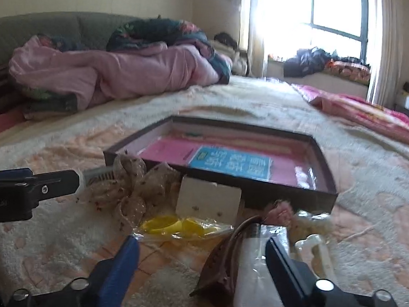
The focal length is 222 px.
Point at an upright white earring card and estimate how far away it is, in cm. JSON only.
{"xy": [208, 200], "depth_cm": 22.8}
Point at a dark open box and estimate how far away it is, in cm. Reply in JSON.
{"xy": [323, 196], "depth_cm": 21.3}
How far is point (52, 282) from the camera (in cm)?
14.9
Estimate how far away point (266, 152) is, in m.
0.39
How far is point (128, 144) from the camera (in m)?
0.33
